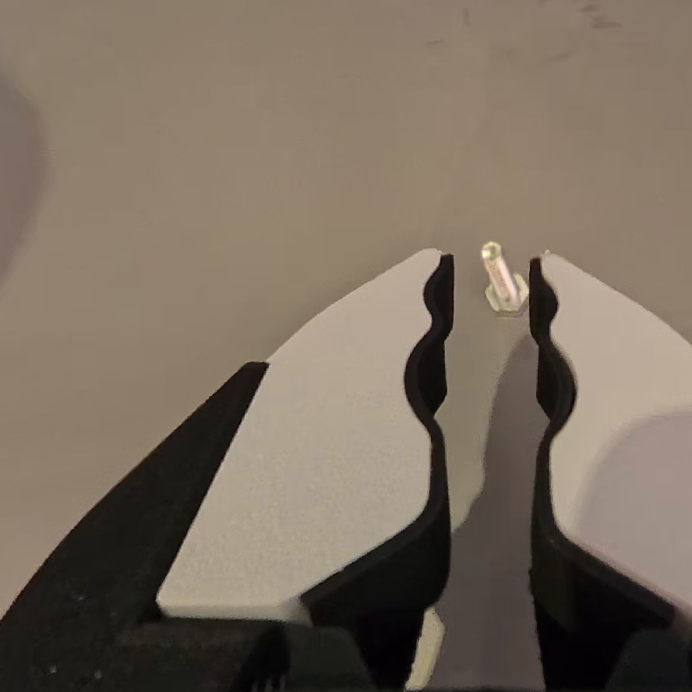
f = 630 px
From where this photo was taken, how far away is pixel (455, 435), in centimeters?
19.6 cm
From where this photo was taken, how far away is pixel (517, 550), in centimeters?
17.6 cm
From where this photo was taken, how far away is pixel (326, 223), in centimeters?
24.9 cm
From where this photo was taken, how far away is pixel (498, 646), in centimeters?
16.9 cm
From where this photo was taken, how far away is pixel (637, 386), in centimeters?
8.3 cm
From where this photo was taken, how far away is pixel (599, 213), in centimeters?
20.6 cm
